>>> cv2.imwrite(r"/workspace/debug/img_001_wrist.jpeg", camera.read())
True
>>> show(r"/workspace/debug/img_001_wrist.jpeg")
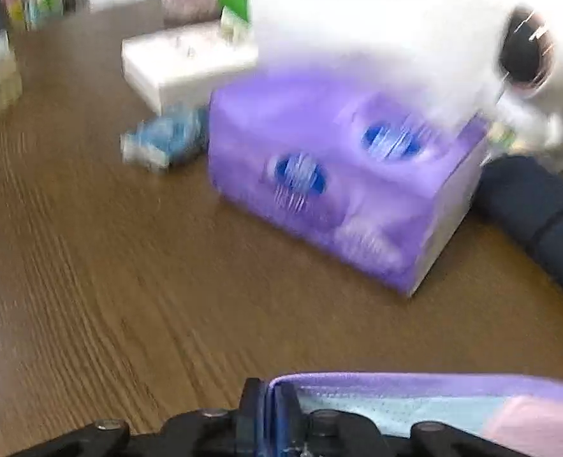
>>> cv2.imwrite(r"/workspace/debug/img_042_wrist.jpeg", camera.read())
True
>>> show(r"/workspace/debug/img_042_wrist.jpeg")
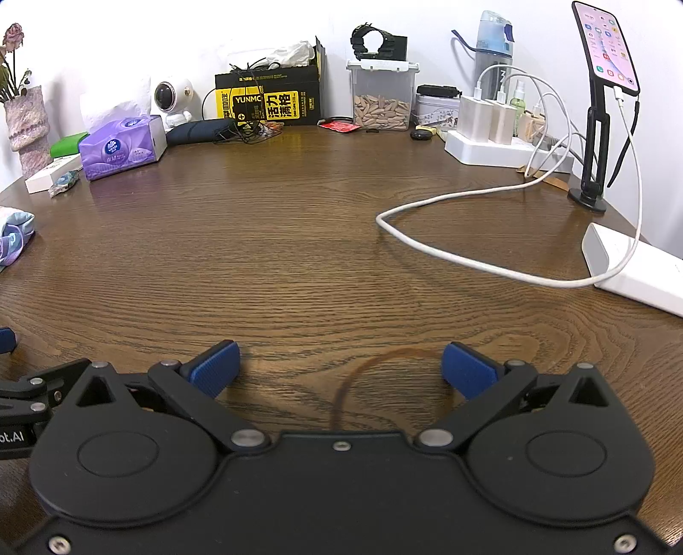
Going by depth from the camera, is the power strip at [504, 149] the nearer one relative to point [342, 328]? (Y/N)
N
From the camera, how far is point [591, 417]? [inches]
About 2.0 inches.
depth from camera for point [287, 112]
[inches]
19.7 inches or so.
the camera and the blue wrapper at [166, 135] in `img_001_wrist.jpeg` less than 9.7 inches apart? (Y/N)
N
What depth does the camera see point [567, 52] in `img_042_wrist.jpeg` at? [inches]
That's 16.1 inches.
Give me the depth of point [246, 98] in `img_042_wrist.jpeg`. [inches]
The depth is 18.8 inches.
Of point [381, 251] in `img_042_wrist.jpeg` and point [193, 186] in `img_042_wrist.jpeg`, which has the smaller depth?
That's point [381, 251] in `img_042_wrist.jpeg`.
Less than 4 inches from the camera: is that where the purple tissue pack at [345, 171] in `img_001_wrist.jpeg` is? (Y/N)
N
